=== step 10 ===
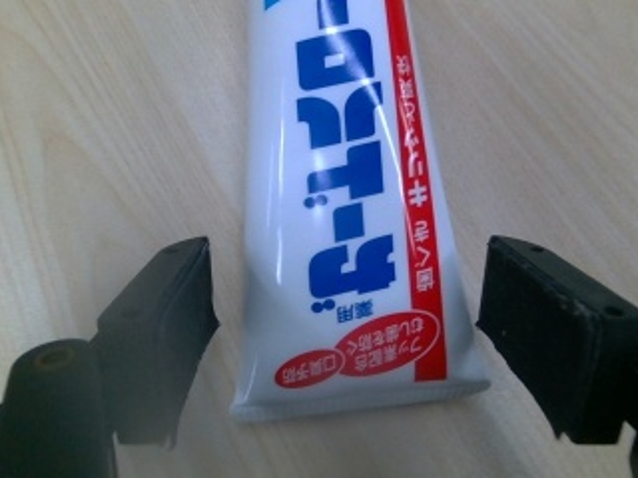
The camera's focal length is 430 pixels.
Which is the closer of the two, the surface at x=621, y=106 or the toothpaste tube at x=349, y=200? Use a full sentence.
Of the two, the surface at x=621, y=106 and the toothpaste tube at x=349, y=200, the one nearest the camera is the toothpaste tube at x=349, y=200.
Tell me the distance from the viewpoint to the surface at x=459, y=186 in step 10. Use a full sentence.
The surface at x=459, y=186 in step 10 appears at a camera distance of 12.7 cm.
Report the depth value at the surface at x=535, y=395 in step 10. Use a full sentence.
The camera sees the surface at x=535, y=395 in step 10 at a depth of 7.9 cm.
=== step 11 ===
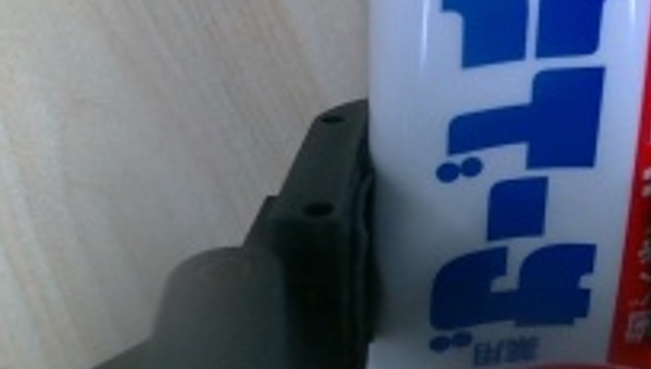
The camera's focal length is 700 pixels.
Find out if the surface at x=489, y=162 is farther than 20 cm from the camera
no
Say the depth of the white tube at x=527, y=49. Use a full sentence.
The depth of the white tube at x=527, y=49 is 6.6 cm.
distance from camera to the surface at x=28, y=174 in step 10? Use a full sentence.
The surface at x=28, y=174 in step 10 has a depth from the camera of 12.4 cm.
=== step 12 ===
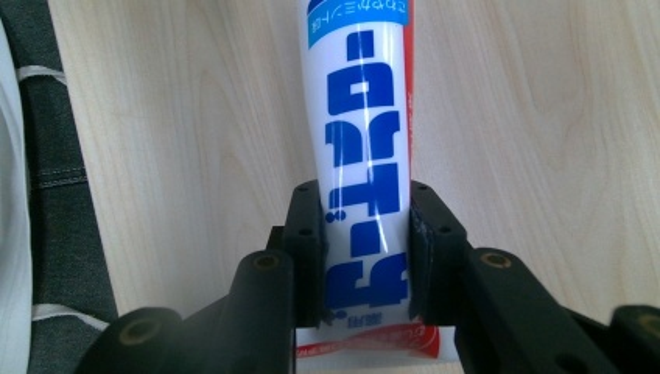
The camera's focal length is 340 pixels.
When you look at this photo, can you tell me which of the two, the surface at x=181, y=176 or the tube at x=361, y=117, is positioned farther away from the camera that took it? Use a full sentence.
Of the two, the surface at x=181, y=176 and the tube at x=361, y=117, the farther is the surface at x=181, y=176.
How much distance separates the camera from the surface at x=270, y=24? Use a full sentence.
The picture puts the surface at x=270, y=24 at a depth of 17.8 cm.
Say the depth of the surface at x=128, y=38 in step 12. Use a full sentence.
Judging by eye, the surface at x=128, y=38 in step 12 is 17.8 cm from the camera.
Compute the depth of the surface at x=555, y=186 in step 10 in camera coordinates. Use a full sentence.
The estimated depth of the surface at x=555, y=186 in step 10 from the camera is 12.8 cm.
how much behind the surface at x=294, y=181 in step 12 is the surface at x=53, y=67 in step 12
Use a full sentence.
Compared with the surface at x=294, y=181 in step 12, the surface at x=53, y=67 in step 12 is farther from the lens by 5.8 cm.
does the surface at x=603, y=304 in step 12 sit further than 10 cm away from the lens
yes
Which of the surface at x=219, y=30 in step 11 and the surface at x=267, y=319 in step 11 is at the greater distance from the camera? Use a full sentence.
Between the surface at x=219, y=30 in step 11 and the surface at x=267, y=319 in step 11, the one lying at greater depth is the surface at x=219, y=30 in step 11.
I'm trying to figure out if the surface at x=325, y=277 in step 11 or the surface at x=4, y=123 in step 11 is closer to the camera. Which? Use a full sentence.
For the surface at x=325, y=277 in step 11 versus the surface at x=4, y=123 in step 11, closer to the camera is the surface at x=325, y=277 in step 11.
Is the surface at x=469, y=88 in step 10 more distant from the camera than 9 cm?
yes
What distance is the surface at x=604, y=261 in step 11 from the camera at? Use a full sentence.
The camera is separated from the surface at x=604, y=261 in step 11 by 7.3 cm.
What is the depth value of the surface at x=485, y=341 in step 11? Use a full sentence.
Judging by eye, the surface at x=485, y=341 in step 11 is 7.8 cm from the camera.
